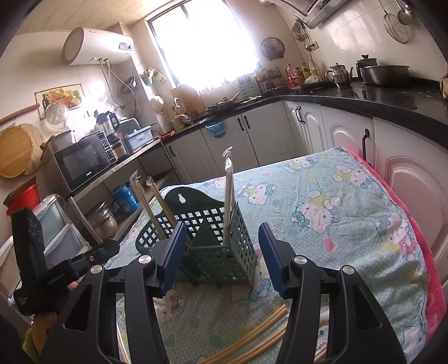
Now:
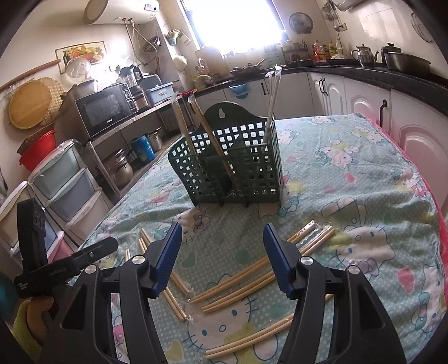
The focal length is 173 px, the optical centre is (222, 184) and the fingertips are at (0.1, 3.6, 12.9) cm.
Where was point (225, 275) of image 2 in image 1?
[202, 356]
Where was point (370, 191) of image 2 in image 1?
[351, 260]
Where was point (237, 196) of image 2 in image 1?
[209, 280]
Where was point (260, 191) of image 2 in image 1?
[230, 277]
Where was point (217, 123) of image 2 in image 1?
[179, 208]
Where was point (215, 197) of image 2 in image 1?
[188, 279]
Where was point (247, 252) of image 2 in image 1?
[220, 337]
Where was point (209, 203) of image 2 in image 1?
[184, 283]
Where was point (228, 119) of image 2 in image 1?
[189, 204]
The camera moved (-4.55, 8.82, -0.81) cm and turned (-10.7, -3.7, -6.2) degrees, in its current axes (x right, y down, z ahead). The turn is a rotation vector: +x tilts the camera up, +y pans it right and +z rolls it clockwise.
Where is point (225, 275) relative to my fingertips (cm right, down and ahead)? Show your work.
In image 1: (202, 356)
Lens distortion: too large to triangulate
Depth ≈ 19.6 cm
Right of the camera ≈ 0.4 cm
Down from the camera ≈ 11.4 cm
From the fingertips = (right, down, depth) - fingertips = (0.4, 11.4, 19.6) - (0.1, 3.6, 12.9) = (0.3, 7.8, 6.7) cm
Between the fingers? no
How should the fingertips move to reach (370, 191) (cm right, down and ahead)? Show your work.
In image 1: (351, 260)
Lens distortion: too large to triangulate
Depth ≈ 20.4 cm
Right of the camera ≈ 24.1 cm
Down from the camera ≈ 1.2 cm
From the fingertips = (right, down, depth) - fingertips = (24.1, 1.2, 20.4) - (0.1, 3.6, 12.9) = (24.0, -2.4, 7.5) cm
Between the fingers? no
